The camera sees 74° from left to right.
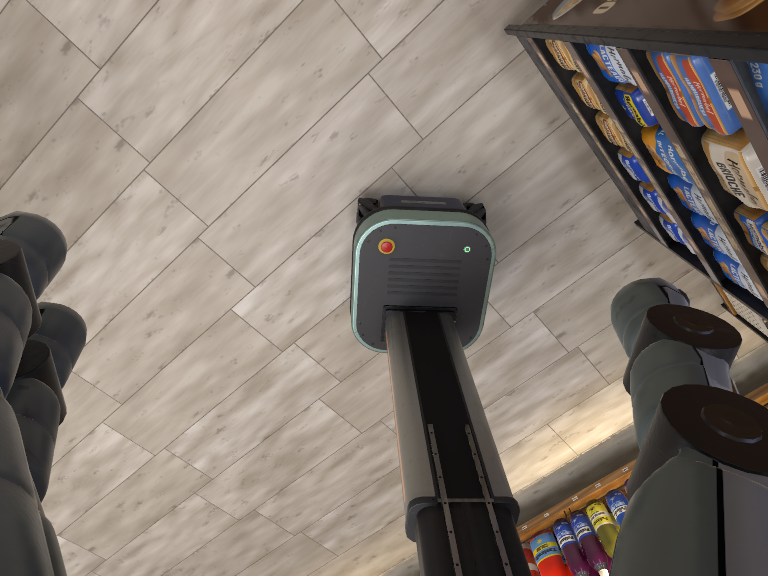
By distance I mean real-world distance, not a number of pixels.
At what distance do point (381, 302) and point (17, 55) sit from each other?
122.8 centimetres

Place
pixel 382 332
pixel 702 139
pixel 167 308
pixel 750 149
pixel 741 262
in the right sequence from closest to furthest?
pixel 750 149 → pixel 702 139 → pixel 741 262 → pixel 382 332 → pixel 167 308

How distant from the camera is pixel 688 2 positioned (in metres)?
0.746

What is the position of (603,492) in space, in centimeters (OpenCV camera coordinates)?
(90.9, 84.7, 212.3)

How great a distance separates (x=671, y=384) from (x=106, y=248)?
1.880 metres

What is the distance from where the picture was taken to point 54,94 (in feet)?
4.820

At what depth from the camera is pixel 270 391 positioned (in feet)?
6.587

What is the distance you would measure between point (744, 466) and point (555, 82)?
4.862 ft

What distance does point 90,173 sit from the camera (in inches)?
62.15

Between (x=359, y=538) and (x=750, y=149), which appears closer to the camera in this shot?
(x=750, y=149)

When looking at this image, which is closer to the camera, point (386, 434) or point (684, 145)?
point (684, 145)

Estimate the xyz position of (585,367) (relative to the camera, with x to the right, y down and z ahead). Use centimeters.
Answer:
(80.2, 31.6, 203.8)

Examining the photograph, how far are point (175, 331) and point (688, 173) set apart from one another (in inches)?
64.79

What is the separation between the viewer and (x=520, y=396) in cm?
209.0

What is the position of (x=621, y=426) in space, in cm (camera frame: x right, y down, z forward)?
(101.9, 59.4, 219.9)

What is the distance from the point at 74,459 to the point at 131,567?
2.354ft

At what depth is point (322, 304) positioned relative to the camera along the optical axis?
6.033 ft

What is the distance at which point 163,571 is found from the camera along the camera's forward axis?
2.479 meters

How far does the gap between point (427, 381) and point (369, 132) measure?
0.784 metres

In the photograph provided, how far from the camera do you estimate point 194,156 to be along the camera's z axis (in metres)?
1.572

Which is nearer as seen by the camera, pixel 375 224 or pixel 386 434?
pixel 375 224

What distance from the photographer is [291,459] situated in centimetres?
218.2

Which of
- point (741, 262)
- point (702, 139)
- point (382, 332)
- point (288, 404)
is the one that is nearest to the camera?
point (702, 139)
